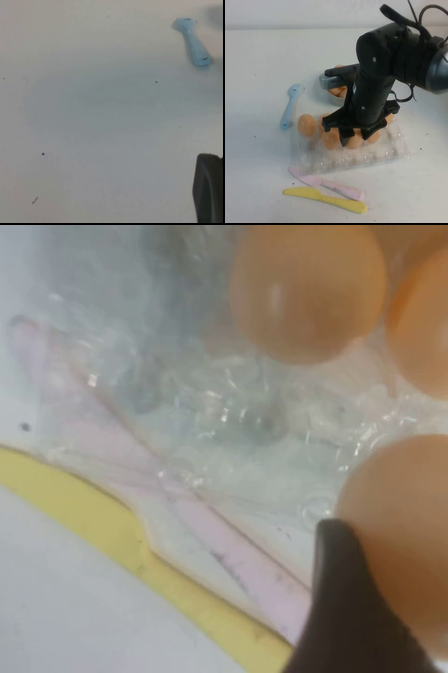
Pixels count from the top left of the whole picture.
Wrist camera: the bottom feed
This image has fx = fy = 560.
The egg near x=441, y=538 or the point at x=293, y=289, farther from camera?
point at x=293, y=289

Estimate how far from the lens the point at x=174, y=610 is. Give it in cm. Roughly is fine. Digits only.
24

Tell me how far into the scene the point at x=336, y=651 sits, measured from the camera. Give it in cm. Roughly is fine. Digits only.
7

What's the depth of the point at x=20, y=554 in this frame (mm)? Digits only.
244

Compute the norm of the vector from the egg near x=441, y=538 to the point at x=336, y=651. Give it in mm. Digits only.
51

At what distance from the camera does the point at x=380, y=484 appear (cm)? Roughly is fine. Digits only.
12

